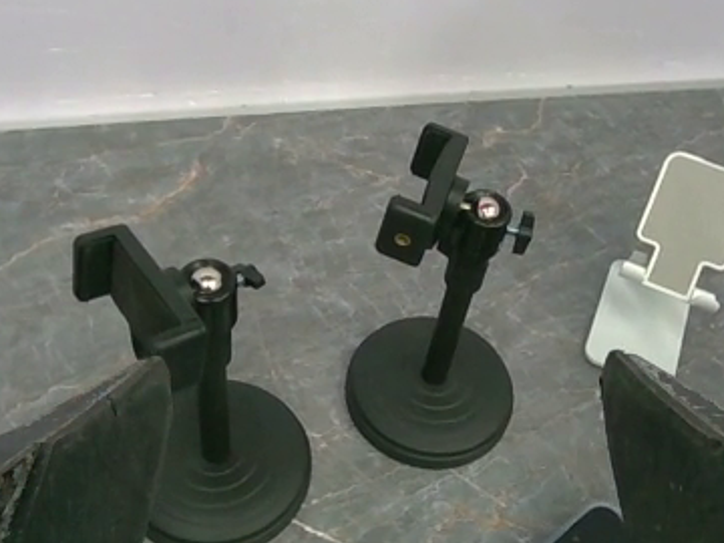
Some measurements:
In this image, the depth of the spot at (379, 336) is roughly 536 mm.
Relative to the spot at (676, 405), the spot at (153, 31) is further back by 547 mm.
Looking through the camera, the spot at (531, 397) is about 536 mm away.
